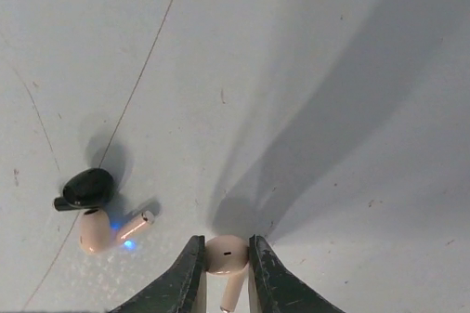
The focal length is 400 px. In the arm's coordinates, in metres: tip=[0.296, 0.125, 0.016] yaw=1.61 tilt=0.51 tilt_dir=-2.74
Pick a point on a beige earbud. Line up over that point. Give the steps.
Beige earbud: at (226, 247)
Where the gripper would land: (229, 244)
Gap right in the picture ≈ -0.001 m
Gap up in the picture ≈ -0.001 m
Picture right, in the arm's axes = (cos(yaw), sin(yaw)) = (cos(1.61), sin(1.61)) = (-0.039, 0.999)
Picture up, in the arm's axes = (-sin(yaw), cos(yaw)) = (-0.999, -0.039)
Move = gap right * picture right + gap up * picture up = -0.001 * (-0.039, 0.999) + (-0.001) * (-0.999, -0.039) = (0.001, -0.001) m
New position = tip + move = (0.296, 0.125) + (0.001, -0.001) = (0.297, 0.124) m
Distance to move = sqrt(0.001^2 + (-0.001)^2) = 0.001 m
Already lined up (within 0.02 m)? 0.001 < 0.02, so yes
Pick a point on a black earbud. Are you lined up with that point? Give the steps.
Black earbud: at (89, 189)
Where the gripper would land: (229, 244)
Gap right in the picture ≈ -0.051 m
Gap up in the picture ≈ 0.019 m
Picture right, in the arm's axes = (cos(yaw), sin(yaw)) = (cos(1.61), sin(1.61)) = (-0.039, 0.999)
Picture up, in the arm's axes = (-sin(yaw), cos(yaw)) = (-0.999, -0.039)
Move = gap right * picture right + gap up * picture up = -0.051 * (-0.039, 0.999) + 0.019 * (-0.999, -0.039) = (-0.017, -0.052) m
New position = tip + move = (0.296, 0.125) + (-0.017, -0.052) = (0.279, 0.073) m
Distance to move = sqrt((-0.017)^2 + (-0.052)^2) = 0.055 m
Lined up (within 0.02 m)? 0.055 >= 0.02, so no
